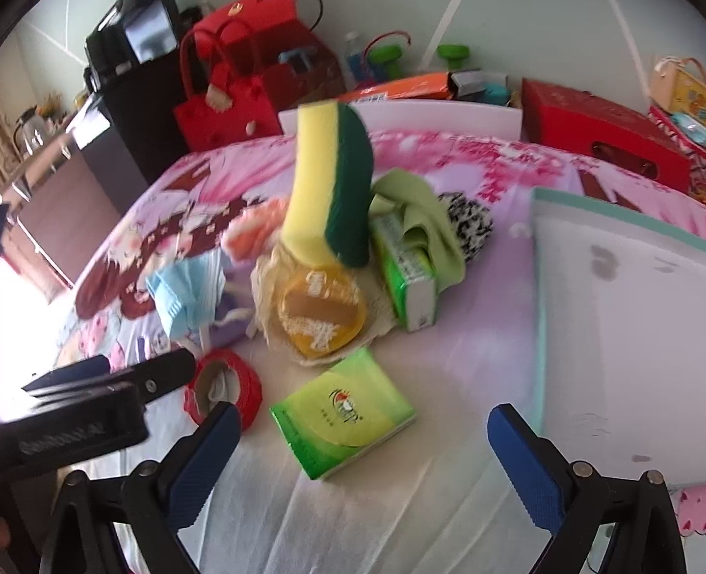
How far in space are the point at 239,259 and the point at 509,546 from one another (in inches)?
10.51

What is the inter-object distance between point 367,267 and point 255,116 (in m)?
0.492

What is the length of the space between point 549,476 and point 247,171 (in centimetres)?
45.8

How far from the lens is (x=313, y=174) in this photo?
0.153 meters

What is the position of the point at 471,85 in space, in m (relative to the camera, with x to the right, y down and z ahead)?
(0.194, -0.349, 0.402)

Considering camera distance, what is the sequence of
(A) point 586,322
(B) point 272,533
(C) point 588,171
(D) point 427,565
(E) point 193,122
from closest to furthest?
1. (D) point 427,565
2. (B) point 272,533
3. (A) point 586,322
4. (C) point 588,171
5. (E) point 193,122

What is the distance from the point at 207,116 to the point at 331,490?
704mm

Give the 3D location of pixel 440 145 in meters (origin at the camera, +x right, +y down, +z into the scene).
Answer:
(0.111, -0.185, 0.348)

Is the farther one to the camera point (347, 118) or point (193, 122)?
point (193, 122)

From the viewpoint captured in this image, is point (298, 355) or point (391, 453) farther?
point (298, 355)

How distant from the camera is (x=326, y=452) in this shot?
0.130 m

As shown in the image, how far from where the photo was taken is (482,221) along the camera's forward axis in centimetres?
21.3

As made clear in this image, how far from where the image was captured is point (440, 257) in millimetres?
166

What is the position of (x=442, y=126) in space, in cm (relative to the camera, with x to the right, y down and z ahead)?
(13.1, -24.5, 39.6)

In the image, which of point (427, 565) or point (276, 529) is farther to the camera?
point (276, 529)

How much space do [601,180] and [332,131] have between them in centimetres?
33.5

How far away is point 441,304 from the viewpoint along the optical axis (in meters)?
0.197

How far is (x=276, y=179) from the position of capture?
14.15 inches

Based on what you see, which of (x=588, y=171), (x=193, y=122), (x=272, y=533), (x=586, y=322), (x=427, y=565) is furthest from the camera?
(x=193, y=122)

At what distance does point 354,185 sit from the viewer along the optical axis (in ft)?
0.560

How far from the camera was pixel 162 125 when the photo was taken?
55.0 cm

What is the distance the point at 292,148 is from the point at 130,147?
0.447 meters

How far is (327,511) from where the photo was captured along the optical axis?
0.126 m
